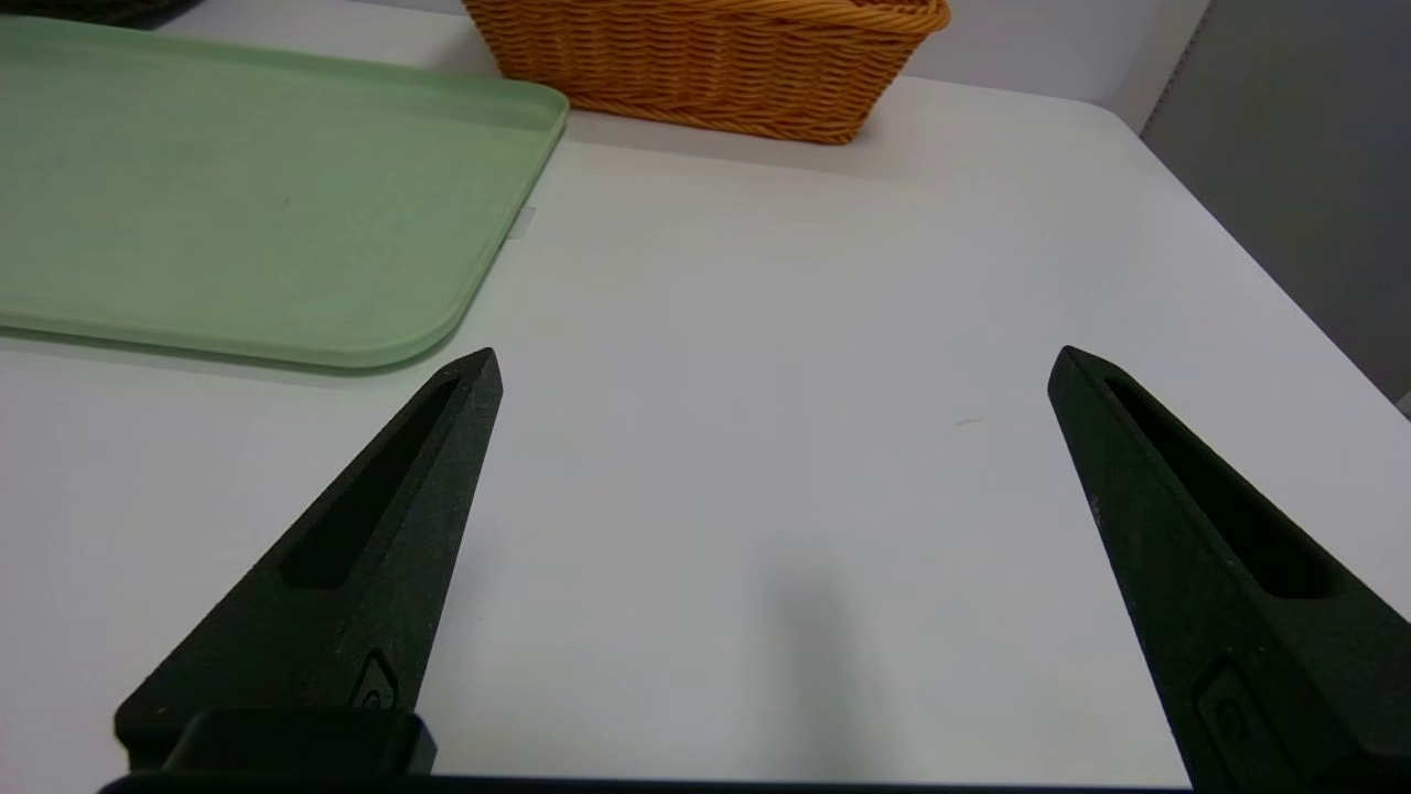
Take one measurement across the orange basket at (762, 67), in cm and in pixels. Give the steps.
Real span ≈ 23.8 cm
Opposite edges: (501, 71), (898, 71)
Apparent span = 898 - 501 = 397 px
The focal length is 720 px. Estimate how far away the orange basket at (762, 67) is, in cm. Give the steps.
Depth = focal length * real span / apparent span = 720 * 23.8 / 397 = 43.2 cm
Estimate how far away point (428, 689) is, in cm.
17.8
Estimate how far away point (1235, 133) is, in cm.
65.8
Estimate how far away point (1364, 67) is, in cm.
61.4
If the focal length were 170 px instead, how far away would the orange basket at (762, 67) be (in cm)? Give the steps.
Depth = focal length * real span / apparent span = 170 * 23.8 / 397 = 10.2 cm
